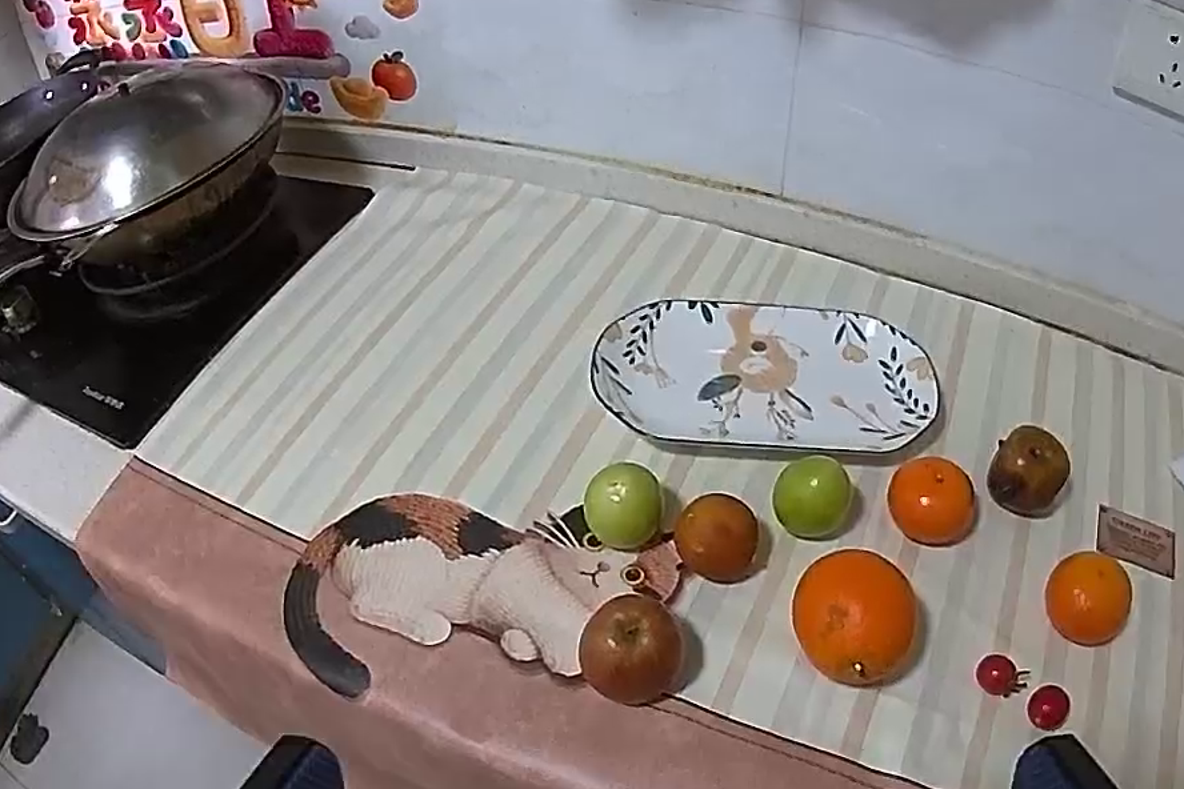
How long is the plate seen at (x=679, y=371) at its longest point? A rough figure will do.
Approximately 0.28 meters
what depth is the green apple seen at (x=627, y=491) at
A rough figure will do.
Approximately 0.53 meters
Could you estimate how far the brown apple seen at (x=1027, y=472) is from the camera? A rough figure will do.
Approximately 0.55 meters
